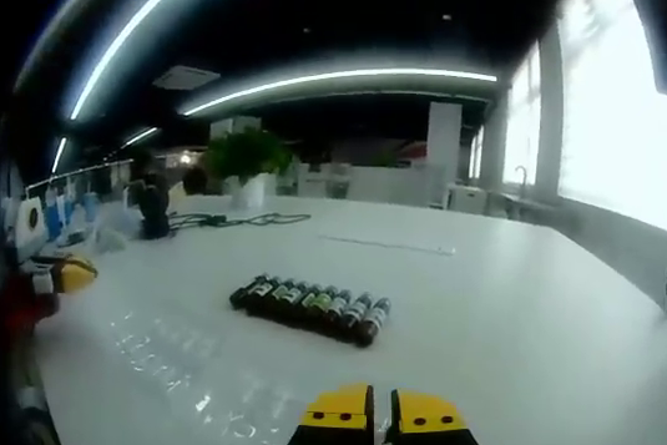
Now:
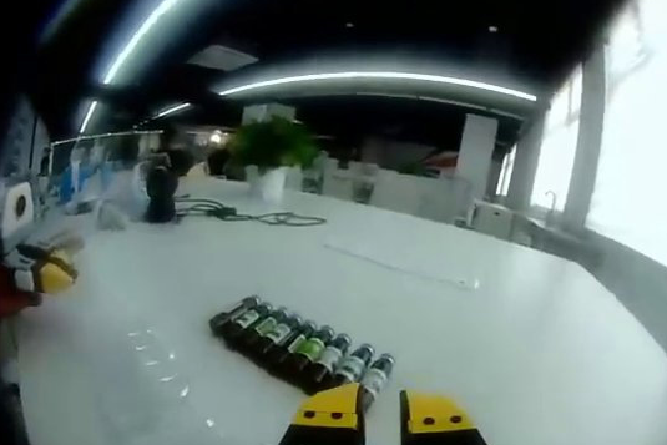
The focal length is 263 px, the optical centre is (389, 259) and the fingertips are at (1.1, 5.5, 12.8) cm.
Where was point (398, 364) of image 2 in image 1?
[394, 310]
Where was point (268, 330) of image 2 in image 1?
[283, 294]
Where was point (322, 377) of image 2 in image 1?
[333, 318]
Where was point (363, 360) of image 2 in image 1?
[365, 304]
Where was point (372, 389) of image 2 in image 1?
[375, 321]
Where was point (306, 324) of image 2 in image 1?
[312, 287]
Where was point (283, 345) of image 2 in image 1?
[297, 303]
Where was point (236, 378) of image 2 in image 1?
[260, 336]
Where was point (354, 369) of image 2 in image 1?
[359, 310]
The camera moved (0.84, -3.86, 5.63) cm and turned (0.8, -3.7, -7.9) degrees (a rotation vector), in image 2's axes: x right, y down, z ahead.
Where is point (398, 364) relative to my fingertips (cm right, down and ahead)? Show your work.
Match in image 1: (394, 310)
Lens distortion: too large to triangulate
Depth ≈ 23.5 cm
Right of the camera ≈ 0.9 cm
Down from the camera ≈ 10.0 cm
Offset = (right, down, depth) - fingertips = (0.9, 10.0, 23.5) - (1.1, 5.5, 12.8) = (-0.2, 4.5, 10.7) cm
Between the fingers? no
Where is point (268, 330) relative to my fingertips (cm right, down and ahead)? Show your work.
Match in image 1: (283, 294)
Lens distortion: too large to triangulate
Depth ≈ 21.8 cm
Right of the camera ≈ -11.1 cm
Down from the camera ≈ 6.6 cm
Offset = (right, down, depth) - fingertips = (-11.1, 6.6, 21.8) - (1.1, 5.5, 12.8) = (-12.2, 1.1, 9.0) cm
Between the fingers? no
